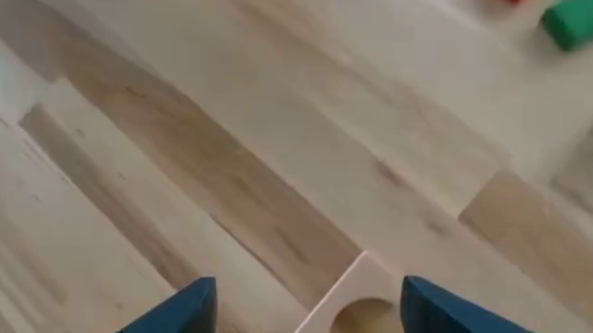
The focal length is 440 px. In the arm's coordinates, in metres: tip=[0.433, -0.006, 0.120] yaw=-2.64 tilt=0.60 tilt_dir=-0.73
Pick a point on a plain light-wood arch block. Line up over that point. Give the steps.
Plain light-wood arch block: at (366, 281)
Where the gripper would land: (344, 301)
Error right in the picture: about 0.010 m
Error up in the picture: about 0.009 m
Picture right, in the arm's axes = (cos(yaw), sin(yaw)) = (cos(-2.64), sin(-2.64)) = (-0.877, -0.481)
Picture up, in the arm's axes = (-sin(yaw), cos(yaw)) = (0.481, -0.877)
Move = error right * picture right + error up * picture up = 0.010 * (-0.877, -0.481) + 0.009 * (0.481, -0.877) = (-0.004, -0.013) m
Goal = tip + move = (0.433, -0.006) + (-0.004, -0.013) = (0.429, -0.019) m
Distance to move = sqrt((-0.004)^2 + (-0.013)^2) = 0.014 m
Already lined up (within 0.02 m)? 0.014 < 0.02, so yes
